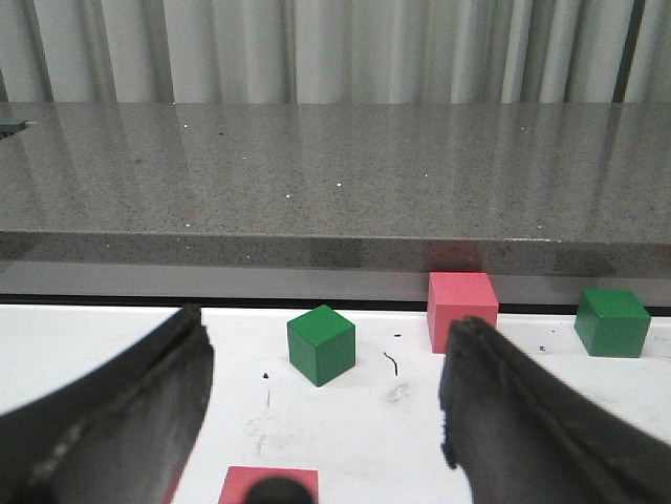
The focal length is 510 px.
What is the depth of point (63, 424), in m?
0.067
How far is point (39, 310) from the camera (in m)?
0.606
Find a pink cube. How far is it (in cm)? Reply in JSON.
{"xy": [457, 294], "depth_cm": 51.1}
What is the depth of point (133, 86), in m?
1.149
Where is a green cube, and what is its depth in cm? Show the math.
Pixel: (322, 352)
Edge pixels: (307, 313), (338, 375)
Span in the image = √((338 − 307)² + (375 − 313)²) = 69 px
True span ≈ 6.6 cm
Depth = focal length × true span / span in the image = 510 × 6.6 / 69 = 48.8 cm
